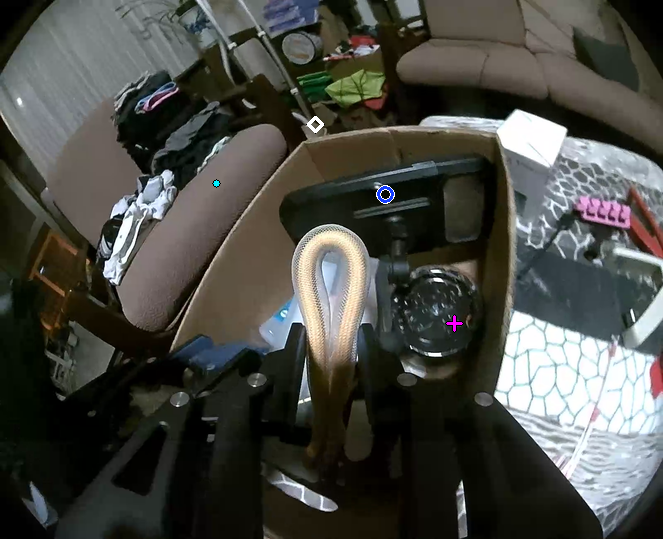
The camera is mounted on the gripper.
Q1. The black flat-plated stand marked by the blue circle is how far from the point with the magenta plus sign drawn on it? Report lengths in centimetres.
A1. 11.3

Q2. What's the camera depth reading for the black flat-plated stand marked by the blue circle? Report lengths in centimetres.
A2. 19.0

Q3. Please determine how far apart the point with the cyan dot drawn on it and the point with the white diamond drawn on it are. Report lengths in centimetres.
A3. 66.5

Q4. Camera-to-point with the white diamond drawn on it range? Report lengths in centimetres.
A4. 105.2

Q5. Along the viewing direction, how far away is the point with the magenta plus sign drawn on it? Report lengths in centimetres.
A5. 17.7

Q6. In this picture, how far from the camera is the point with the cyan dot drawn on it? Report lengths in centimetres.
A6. 61.0

